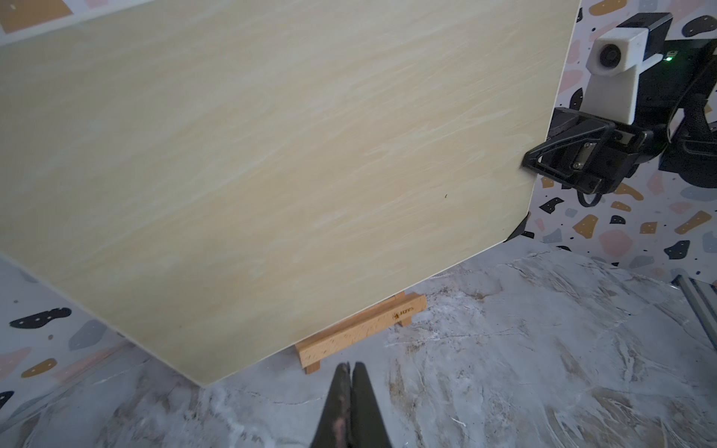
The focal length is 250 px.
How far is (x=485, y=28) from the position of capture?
17.7cm

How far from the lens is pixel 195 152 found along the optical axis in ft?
0.51

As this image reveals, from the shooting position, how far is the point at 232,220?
0.19 m

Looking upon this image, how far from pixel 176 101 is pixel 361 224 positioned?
0.15 m

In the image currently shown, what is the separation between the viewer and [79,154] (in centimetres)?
13.5

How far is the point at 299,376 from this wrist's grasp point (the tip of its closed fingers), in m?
0.26

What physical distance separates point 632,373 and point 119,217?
24.05 inches

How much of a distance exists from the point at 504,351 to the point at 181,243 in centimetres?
42.3

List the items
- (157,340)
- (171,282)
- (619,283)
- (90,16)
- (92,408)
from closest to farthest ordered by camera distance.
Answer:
(90,16) → (171,282) → (157,340) → (92,408) → (619,283)

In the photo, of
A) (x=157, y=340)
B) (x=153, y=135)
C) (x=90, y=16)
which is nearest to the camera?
(x=90, y=16)

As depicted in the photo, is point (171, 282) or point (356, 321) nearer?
point (171, 282)

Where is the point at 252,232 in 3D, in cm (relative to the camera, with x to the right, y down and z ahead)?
(-8.0, -0.1, 19.7)

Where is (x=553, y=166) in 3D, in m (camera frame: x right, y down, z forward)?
(0.228, -0.071, 0.286)

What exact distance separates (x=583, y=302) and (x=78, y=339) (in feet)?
2.54

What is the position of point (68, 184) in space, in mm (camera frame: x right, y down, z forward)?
(-160, -26, 140)

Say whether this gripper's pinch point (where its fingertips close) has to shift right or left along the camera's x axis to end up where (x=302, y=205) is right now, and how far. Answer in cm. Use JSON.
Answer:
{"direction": "left", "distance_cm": 4.1}

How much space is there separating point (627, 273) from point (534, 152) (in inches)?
19.86

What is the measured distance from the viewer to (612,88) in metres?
0.25

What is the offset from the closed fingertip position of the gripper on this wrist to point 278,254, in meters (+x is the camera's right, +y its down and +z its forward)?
(-0.064, -0.033, 0.118)

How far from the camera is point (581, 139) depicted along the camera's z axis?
256mm

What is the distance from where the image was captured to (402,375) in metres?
0.33

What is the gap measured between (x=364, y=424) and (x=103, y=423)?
364mm

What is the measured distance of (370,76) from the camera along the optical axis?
6.59 inches

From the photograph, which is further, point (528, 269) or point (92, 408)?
point (528, 269)

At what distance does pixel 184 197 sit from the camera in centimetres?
16.6

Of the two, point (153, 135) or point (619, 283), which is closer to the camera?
point (153, 135)

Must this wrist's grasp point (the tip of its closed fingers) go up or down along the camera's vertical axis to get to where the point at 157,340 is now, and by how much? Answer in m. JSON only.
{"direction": "down", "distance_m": 0.037}
